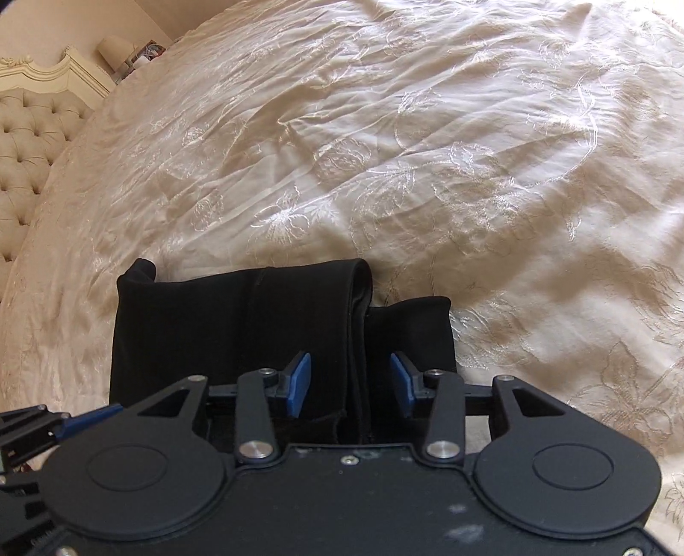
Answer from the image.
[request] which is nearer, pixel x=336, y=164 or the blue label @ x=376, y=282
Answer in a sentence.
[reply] I can't spot any blue label.
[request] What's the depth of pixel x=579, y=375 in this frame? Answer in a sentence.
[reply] The camera sees pixel x=579, y=375 at a depth of 0.130 meters.
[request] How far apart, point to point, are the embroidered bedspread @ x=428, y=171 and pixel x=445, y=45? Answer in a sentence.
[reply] As the crow flies, the embroidered bedspread @ x=428, y=171 to pixel x=445, y=45 is 0.186 meters.
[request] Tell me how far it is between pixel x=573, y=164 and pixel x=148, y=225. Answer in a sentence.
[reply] The estimated distance from pixel x=148, y=225 to pixel x=573, y=164 is 0.460 meters.
